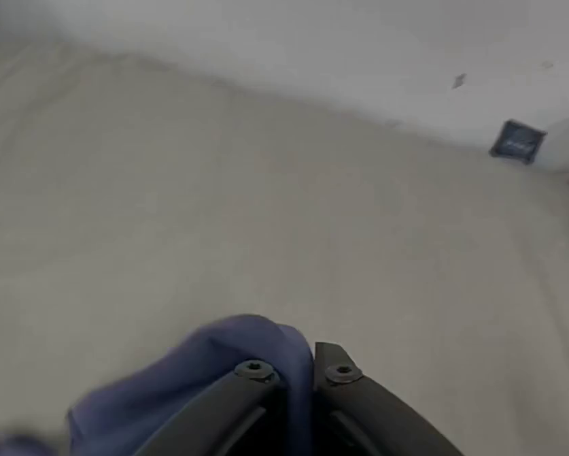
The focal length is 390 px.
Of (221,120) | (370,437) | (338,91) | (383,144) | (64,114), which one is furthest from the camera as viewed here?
(338,91)

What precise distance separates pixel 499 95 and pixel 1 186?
50.62 inches

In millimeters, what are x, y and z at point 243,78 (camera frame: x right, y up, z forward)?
(-125, 429, 1060)

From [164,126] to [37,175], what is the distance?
269mm

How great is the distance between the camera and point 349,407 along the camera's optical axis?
79mm

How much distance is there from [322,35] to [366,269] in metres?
0.73

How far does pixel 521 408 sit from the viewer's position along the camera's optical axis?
41.1 cm

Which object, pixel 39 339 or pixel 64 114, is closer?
pixel 39 339

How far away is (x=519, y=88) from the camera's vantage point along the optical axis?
3.354 feet

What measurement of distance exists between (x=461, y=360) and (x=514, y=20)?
99.4 centimetres

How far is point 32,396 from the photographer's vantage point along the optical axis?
0.30 m

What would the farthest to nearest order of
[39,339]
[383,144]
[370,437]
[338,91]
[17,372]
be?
1. [338,91]
2. [383,144]
3. [39,339]
4. [17,372]
5. [370,437]

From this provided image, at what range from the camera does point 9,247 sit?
1.314 ft

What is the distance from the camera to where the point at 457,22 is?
91.4cm

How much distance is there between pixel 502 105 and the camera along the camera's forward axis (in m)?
1.06

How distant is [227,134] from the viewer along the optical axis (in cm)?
73.7

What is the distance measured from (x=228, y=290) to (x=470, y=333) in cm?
33.5

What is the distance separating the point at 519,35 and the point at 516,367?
3.180ft

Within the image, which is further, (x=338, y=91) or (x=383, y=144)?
(x=338, y=91)

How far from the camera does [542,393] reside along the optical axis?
0.43 m

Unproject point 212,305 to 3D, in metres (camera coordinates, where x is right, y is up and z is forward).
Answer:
(-0.082, -0.089, 0.436)

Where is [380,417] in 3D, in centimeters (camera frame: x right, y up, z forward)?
(1.9, -4.0, 7.4)

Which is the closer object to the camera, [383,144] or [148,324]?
[148,324]
